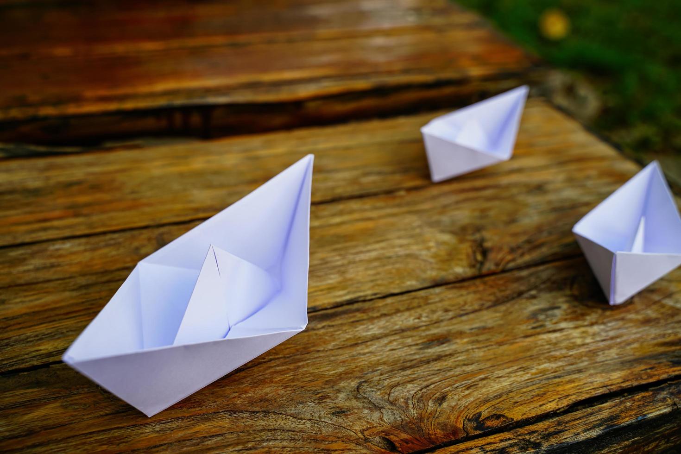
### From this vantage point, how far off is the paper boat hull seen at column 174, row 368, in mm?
316

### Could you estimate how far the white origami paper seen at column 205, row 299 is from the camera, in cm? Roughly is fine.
34

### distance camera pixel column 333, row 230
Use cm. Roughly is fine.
47

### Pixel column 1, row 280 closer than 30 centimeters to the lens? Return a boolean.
false

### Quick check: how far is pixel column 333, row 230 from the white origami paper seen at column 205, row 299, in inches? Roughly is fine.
6

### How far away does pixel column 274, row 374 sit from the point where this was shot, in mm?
368

